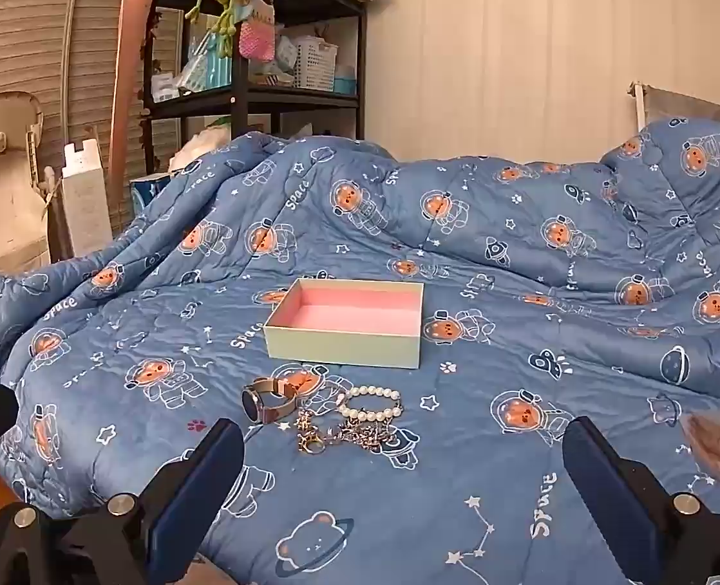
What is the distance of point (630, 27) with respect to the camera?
0.989 m

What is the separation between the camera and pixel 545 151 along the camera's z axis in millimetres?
1363

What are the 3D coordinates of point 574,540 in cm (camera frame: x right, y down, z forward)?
(16.7, 20.0, 23.7)

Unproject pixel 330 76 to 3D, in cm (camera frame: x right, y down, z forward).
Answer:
(-13.8, -86.7, 142.8)

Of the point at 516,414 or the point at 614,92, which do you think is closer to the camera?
the point at 516,414

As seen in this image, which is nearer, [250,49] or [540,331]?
[540,331]

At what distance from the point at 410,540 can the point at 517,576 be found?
0.286 ft

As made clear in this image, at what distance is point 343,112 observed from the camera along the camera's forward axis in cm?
167.0

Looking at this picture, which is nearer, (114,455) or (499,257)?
(114,455)

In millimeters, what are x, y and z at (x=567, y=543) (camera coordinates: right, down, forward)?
(160, 200, 236)

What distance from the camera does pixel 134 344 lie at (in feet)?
1.726

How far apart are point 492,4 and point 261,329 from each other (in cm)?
152.3

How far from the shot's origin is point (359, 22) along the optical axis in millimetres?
1468

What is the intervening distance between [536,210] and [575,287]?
192 millimetres

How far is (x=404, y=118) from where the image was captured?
1591mm

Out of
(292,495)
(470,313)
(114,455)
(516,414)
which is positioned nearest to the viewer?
(292,495)

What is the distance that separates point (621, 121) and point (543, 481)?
4.772 ft

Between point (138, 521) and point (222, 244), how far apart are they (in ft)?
2.417

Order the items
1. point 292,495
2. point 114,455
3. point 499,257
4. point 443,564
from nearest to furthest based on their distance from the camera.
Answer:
point 443,564, point 292,495, point 114,455, point 499,257

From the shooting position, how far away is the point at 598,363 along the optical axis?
0.453 m

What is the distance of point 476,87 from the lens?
139.6cm

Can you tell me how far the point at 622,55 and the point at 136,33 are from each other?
1709mm

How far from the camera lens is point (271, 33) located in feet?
3.179
